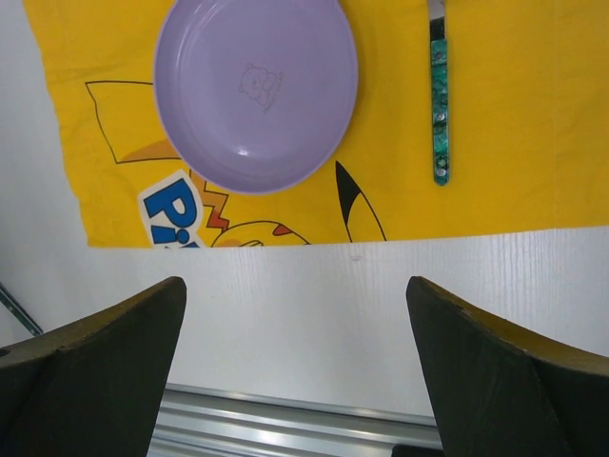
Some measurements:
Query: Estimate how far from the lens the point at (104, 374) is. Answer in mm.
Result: Roughly 87 mm
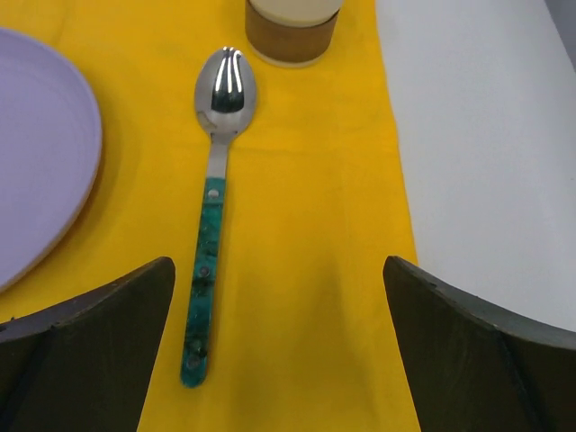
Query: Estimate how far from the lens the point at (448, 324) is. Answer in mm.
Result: Roughly 94 mm
